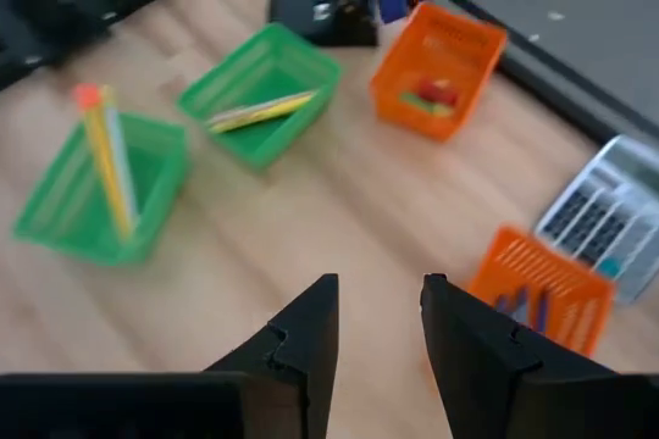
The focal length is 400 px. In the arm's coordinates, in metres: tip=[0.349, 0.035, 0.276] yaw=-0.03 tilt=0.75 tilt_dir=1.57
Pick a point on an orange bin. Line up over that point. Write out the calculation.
Orange bin: pixel (522, 264)
Going straight down, the gripper lands at: (368, 356)
Error right in the picture ≈ 0.156 m
Error up in the picture ≈ 0.088 m
Picture right, in the arm's axes = (cos(yaw), sin(yaw)) = (cos(-0.03), sin(-0.03)) = (1.000, -0.030)
Picture up, in the arm's axes = (-sin(yaw), cos(yaw)) = (0.030, 1.000)
Move = error right · picture right + error up · picture up = 0.156 · (1.000, -0.030) + 0.088 · (0.030, 1.000) = (0.159, 0.083) m
Goal = tip + move = (0.349, 0.035) + (0.159, 0.083) = (0.508, 0.118) m
Distance to move = √(0.159² + 0.083²) = 0.179 m
Lined up before the move (within 0.02 m)? 0.179 ≥ 0.02, so no
